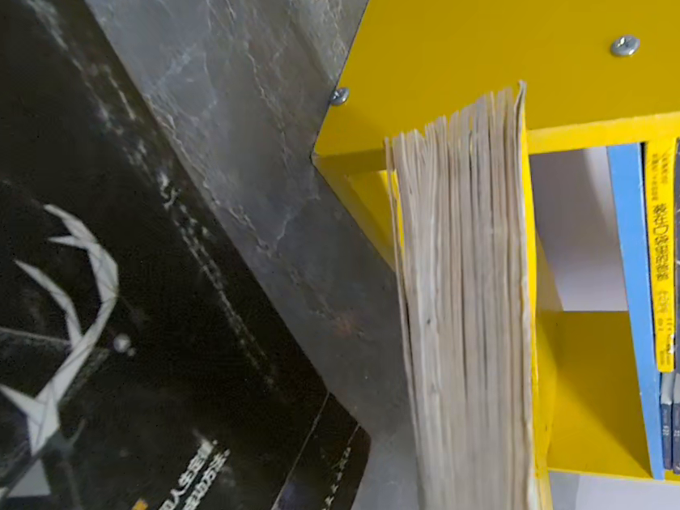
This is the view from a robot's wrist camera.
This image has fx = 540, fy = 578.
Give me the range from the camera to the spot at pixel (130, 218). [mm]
149 mm.
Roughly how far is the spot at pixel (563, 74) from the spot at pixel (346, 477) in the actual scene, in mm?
185 mm.
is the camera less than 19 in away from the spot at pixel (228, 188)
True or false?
True.
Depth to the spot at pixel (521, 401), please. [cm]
8.2 cm.
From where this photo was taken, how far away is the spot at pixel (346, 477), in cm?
24.4 cm.
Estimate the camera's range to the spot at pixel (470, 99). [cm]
23.0 cm.
